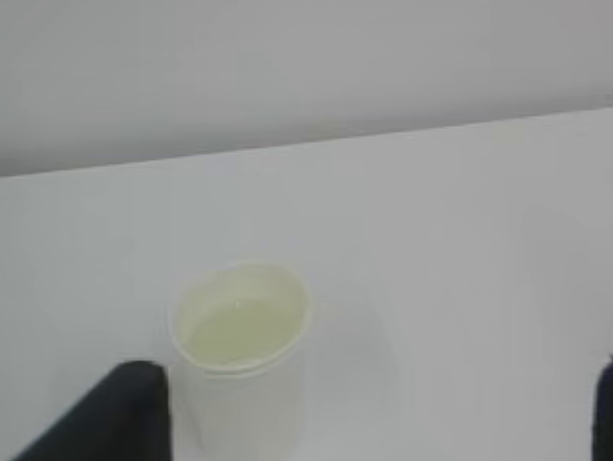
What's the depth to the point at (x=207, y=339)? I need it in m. About 0.45 meters
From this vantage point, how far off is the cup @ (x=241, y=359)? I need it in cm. About 45 centimeters
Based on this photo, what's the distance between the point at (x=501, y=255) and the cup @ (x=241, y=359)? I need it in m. About 0.22 meters
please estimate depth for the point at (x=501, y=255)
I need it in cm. About 61 centimeters
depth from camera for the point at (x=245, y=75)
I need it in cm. About 72 centimeters
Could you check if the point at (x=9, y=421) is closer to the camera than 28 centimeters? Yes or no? No
